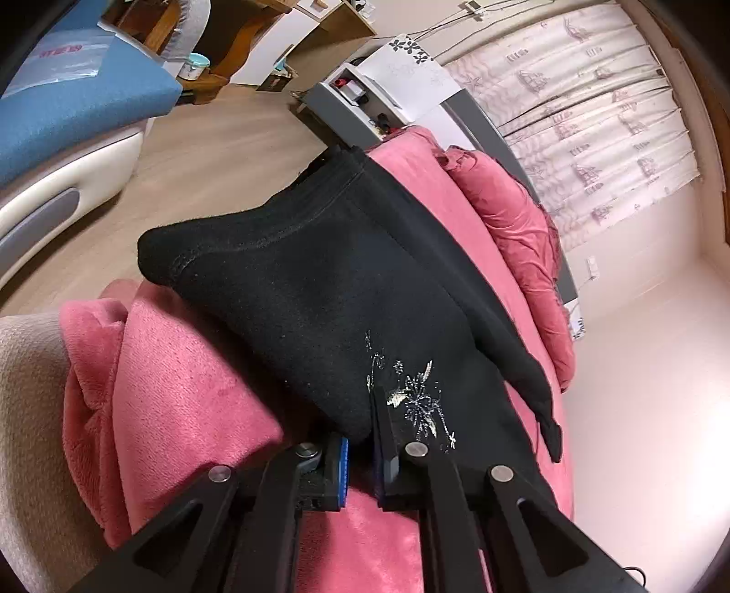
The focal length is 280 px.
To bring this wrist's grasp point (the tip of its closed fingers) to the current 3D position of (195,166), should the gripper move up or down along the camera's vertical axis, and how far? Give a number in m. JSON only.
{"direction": "up", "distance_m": 0.516}

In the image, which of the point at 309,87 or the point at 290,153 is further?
the point at 309,87

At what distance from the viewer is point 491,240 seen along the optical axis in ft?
3.28

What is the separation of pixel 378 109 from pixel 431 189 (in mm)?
1203

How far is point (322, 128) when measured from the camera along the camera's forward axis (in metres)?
1.42

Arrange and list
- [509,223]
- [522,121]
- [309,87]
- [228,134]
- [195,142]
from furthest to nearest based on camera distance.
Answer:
[309,87] → [522,121] → [509,223] → [228,134] → [195,142]

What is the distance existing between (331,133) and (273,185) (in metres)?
0.81

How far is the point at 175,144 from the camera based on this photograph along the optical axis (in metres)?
0.65

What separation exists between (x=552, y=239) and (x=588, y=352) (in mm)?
1172

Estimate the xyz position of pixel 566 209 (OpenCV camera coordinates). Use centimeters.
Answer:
(149.9, -77.3, 149.7)

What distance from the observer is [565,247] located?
66.02 inches

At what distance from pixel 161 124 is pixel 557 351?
210.8 cm

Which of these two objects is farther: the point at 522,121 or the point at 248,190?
the point at 522,121

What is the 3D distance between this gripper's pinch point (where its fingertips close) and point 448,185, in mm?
871

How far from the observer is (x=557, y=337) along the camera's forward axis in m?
1.24

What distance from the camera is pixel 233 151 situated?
84.7cm

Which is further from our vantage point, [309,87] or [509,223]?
[309,87]

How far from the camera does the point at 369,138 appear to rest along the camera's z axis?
4.270 ft

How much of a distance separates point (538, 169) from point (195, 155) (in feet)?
6.44

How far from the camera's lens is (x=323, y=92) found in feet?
3.84

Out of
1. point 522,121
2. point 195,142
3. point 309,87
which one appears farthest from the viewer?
point 309,87

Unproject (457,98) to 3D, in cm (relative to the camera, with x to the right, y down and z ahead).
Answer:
(60.8, -133.8, 125.6)

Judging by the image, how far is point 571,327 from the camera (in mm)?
1990

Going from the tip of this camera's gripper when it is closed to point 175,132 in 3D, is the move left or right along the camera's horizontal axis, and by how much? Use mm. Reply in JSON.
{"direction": "left", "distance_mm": 636}

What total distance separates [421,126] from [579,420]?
2.38m

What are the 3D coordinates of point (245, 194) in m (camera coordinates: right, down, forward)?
(-0.381, -0.407, 0.820)

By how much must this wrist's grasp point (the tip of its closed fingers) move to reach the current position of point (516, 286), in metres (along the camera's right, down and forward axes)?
(0.694, -0.167, 0.959)
